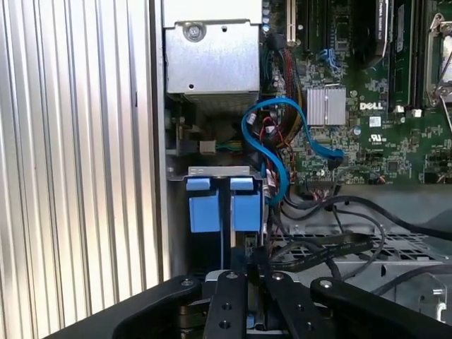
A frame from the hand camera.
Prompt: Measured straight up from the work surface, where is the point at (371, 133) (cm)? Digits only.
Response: 3.0

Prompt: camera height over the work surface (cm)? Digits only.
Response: 36.2

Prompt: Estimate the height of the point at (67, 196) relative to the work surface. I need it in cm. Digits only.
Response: 0.0

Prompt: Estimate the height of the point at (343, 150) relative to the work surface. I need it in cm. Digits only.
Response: 3.0

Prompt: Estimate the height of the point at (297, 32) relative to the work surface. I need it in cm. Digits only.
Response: 3.3

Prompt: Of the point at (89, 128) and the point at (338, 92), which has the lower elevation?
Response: point at (89, 128)

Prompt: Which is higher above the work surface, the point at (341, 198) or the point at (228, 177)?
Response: point at (228, 177)

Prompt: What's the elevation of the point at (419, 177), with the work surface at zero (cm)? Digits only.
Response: 3.0

